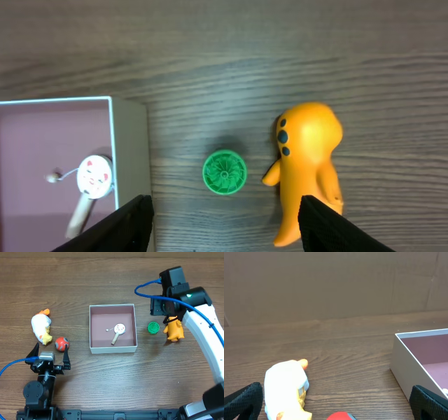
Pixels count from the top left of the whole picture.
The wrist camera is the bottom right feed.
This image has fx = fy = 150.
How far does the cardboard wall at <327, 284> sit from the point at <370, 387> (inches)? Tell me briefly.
Going straight from the point at <370, 387> to the cardboard wall at <327, 284> covers 15.4 inches.
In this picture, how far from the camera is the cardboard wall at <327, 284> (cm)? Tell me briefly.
The camera is separated from the cardboard wall at <327, 284> by 55.0 centimetres.
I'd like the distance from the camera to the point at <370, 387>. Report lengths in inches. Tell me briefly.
The camera sees the point at <370, 387> at a depth of 12.0 inches.
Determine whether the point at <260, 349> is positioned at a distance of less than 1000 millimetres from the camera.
Yep
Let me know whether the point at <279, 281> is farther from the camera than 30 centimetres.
Yep
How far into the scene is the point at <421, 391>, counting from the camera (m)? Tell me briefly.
The estimated depth of the point at <421, 391> from the camera is 0.084 metres.
